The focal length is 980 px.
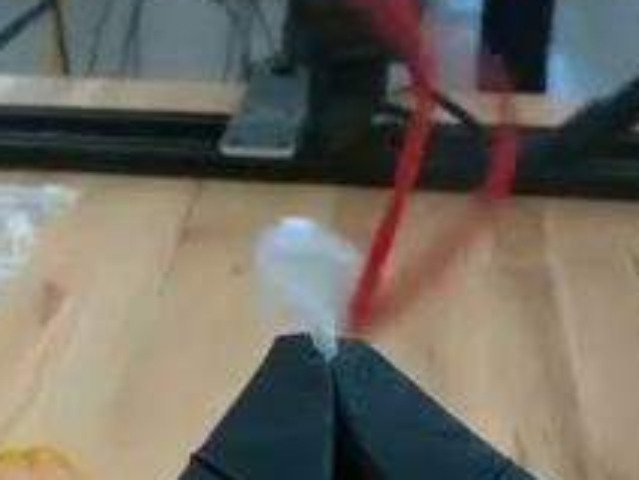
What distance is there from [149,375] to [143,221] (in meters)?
0.164

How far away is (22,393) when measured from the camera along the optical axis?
0.476 metres

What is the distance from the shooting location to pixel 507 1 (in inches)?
39.76

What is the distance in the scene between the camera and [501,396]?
48.3 cm

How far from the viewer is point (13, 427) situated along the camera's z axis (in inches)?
17.84

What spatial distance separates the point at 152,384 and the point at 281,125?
0.282 m

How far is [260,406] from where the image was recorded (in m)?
0.085

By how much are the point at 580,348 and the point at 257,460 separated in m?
0.468

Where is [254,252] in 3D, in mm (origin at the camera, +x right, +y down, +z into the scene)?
(-41, 7, 594)

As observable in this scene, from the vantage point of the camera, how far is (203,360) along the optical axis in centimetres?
50.2

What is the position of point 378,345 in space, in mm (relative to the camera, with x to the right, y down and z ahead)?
(29, 55, 519)

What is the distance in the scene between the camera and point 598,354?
515mm

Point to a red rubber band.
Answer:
(405, 188)

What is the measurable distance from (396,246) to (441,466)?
0.534 m

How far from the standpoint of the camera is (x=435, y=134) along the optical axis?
0.705 meters

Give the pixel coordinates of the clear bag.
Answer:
(302,276)
